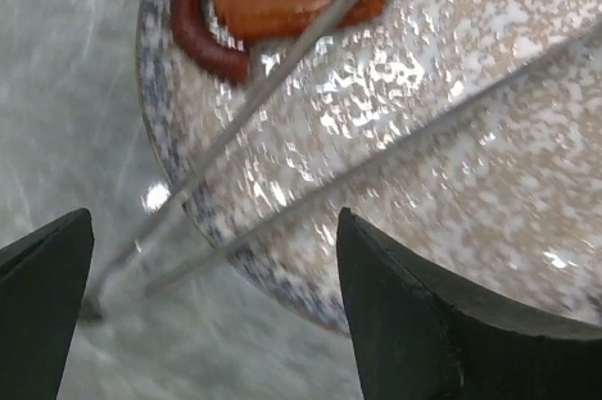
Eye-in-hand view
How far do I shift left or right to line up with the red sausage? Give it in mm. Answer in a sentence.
It's 2 millimeters to the right.
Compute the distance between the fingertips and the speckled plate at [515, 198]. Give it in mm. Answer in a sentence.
It's 131 millimeters.
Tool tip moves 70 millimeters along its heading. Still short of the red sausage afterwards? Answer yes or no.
Yes.
